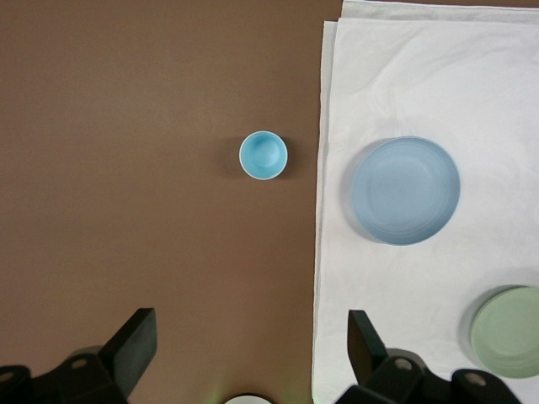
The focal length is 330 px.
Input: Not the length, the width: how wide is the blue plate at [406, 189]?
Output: About 20.2 cm.
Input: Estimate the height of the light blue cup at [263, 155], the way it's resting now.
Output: About 2.0 cm.
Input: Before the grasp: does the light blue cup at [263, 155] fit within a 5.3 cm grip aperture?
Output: No.
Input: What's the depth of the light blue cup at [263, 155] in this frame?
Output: About 59.5 cm.
